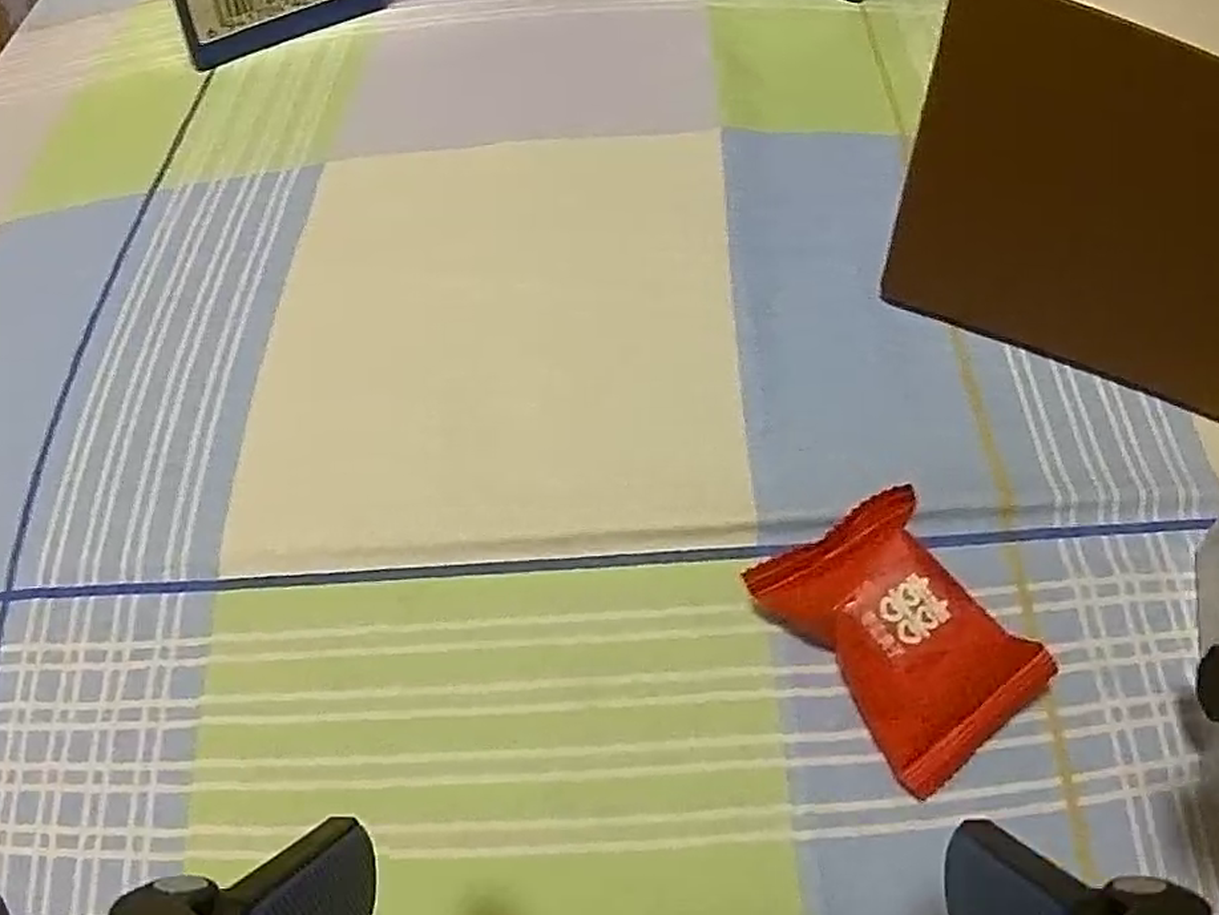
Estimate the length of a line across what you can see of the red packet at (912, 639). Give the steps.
Physical span: about 6.1 cm
Endpoints: (828, 535), (989, 735)
Span in pixels = sqrt((989 - 828)^2 + (735 - 535)^2) = 257 px
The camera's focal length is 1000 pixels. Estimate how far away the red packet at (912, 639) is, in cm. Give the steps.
Depth = focal length * physical span / span in pixels = 1000 * 6.1 / 257 = 23.7 cm
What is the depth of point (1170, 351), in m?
0.264
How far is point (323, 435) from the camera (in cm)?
27.0
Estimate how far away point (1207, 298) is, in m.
0.241
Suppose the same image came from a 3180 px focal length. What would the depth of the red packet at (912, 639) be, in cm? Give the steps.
Depth = focal length * physical span / span in pixels = 3180 * 6.1 / 257 = 75.5 cm
